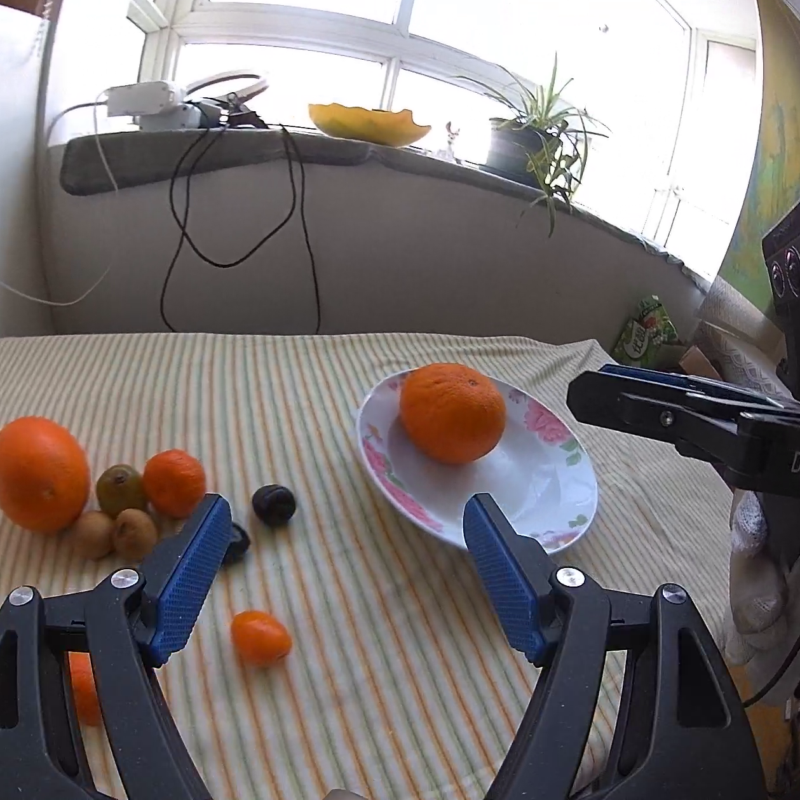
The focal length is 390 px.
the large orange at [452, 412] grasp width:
7 centimetres
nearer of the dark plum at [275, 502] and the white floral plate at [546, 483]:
the dark plum
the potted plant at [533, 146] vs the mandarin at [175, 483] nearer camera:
the mandarin
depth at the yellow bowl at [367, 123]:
44 centimetres
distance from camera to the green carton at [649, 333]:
70 centimetres
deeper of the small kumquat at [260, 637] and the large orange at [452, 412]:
the large orange
